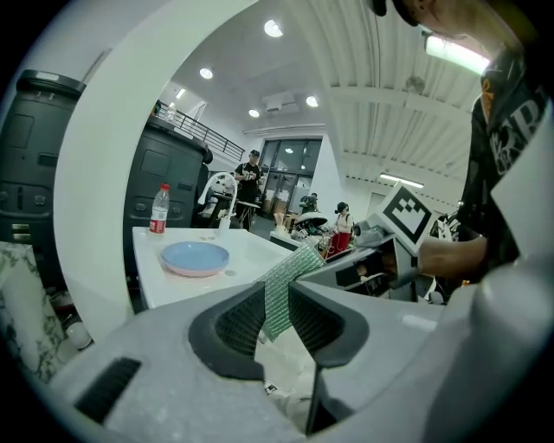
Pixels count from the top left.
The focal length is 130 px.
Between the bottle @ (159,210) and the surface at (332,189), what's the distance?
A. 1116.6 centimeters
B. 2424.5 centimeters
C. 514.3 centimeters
C

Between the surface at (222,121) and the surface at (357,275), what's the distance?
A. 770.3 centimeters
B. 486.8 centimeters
A

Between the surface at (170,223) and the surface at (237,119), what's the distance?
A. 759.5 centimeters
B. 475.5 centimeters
A

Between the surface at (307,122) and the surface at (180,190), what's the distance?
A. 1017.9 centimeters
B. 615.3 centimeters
B

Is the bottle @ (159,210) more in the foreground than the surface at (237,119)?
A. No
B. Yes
B

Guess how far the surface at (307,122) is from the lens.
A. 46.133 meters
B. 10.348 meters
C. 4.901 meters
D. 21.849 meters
C

